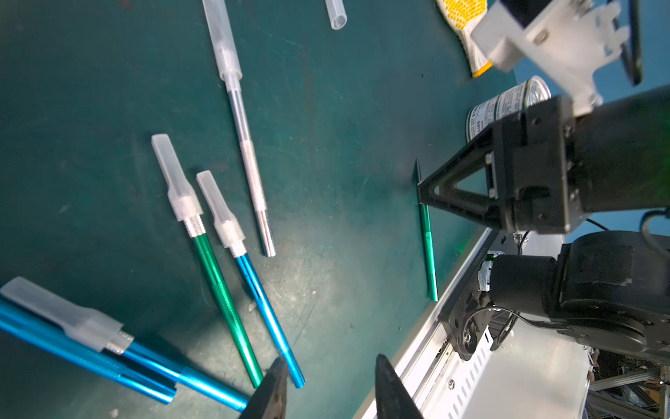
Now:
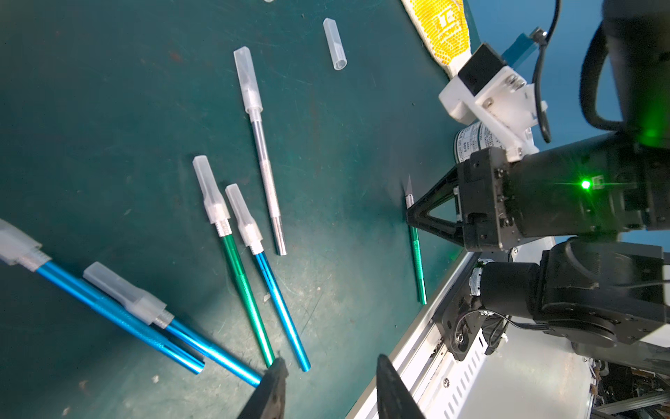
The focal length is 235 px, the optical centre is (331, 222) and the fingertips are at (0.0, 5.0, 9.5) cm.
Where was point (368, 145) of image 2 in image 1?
[372, 123]
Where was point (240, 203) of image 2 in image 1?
[215, 195]
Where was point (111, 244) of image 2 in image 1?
[41, 251]
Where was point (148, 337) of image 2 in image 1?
[99, 365]
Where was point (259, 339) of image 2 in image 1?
[243, 355]
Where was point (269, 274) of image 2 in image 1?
[255, 280]
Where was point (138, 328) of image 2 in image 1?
[84, 356]
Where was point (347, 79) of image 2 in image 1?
[347, 42]
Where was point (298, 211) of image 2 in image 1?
[288, 202]
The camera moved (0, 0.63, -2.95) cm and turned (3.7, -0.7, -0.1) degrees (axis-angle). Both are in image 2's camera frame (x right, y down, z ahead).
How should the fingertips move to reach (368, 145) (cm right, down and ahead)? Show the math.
Match in image 1: (372, 123)
Lens distortion: small
With the camera's turn undone = (372, 123) rotated by (-3.7, 0.7, 0.1) degrees = (374, 140)
Shift in x = 374 - 368 = 6 px, too small to triangulate
Depth by eye ≈ 23.2 cm
Right of the camera ≈ 3.7 cm
Down from the camera ≈ -7.1 cm
Offset = (right, down, depth) - fingertips = (3.7, -7.1, 23.2) - (0.0, 5.0, 9.5) = (3.7, -12.1, 13.7) cm
Between the fingers? no
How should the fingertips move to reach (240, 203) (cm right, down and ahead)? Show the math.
Match in image 1: (215, 195)
Lens distortion: small
With the camera's turn undone = (215, 195) rotated by (-3.7, 0.7, 0.1) degrees = (219, 210)
Shift in x = 219 - 240 = -21 px
Pixels from centre = 219 - 331 = -112 px
Depth = (focal length · move right - pixels from centre · move ahead) / shift = (235 · 0 - (-112) · (-2.95)) / (-21) = (0 - 330.4) / (-21) = -330.4 / (-21) = 15.7 cm
Right of the camera = (x - centre x) · depth / focal length = (240 - 331) · 15.7 / 235 = -6.1 cm
Down from the camera = (y - centre y) · depth / focal length = (203 - 222) · 15.7 / 235 = -1.3 cm
Offset = (right, down, depth) - fingertips = (-6.1, -1.3, 15.7) - (0.0, 5.0, 9.5) = (-6.1, -6.3, 6.2) cm
Between the fingers? no
